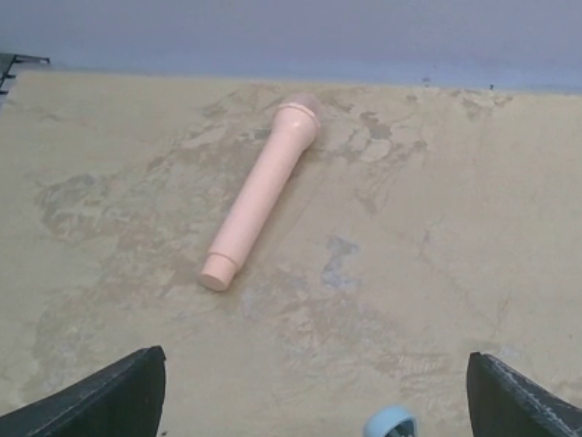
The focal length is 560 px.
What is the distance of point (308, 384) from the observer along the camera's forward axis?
42.0 cm

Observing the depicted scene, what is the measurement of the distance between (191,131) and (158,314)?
8.79 inches

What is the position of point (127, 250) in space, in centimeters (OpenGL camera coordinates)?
(-14.2, -2.9, -50.4)

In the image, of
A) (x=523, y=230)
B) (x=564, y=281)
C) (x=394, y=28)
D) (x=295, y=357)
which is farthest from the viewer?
(x=394, y=28)

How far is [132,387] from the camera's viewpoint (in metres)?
0.124

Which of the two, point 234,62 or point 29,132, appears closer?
point 29,132

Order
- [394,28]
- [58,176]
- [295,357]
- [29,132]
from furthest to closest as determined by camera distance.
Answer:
1. [394,28]
2. [29,132]
3. [58,176]
4. [295,357]

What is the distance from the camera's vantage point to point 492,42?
0.664 meters

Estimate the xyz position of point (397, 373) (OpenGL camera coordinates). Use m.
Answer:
(0.084, -0.121, -0.426)

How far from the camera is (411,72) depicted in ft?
2.262

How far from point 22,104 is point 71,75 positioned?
65 mm

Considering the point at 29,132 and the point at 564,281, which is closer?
the point at 564,281

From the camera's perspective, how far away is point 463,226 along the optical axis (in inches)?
20.78

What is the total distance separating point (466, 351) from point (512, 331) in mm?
48

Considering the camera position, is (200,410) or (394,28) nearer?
(200,410)

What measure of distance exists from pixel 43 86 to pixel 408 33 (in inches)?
16.24

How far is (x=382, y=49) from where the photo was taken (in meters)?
0.678

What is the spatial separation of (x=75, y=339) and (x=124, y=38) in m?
0.381

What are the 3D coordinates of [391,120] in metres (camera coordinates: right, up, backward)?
(0.113, 0.109, -0.628)

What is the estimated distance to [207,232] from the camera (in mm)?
518

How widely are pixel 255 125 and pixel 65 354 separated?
0.991 ft

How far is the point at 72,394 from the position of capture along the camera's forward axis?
0.354 ft

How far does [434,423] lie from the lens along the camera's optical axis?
1.308 feet
